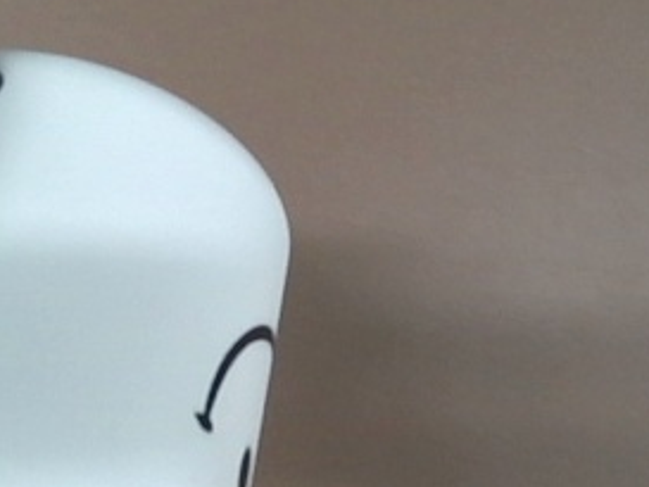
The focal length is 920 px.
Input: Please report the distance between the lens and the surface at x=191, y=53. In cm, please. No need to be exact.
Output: about 45 centimeters
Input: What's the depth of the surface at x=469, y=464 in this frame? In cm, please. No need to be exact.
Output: about 47 centimeters
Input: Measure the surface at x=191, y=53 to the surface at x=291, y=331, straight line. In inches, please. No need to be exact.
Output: about 6 inches
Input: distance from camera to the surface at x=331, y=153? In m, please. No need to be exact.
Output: about 0.46 meters
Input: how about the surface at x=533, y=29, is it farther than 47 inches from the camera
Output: no
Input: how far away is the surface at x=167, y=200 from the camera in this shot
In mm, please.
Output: about 148 millimeters
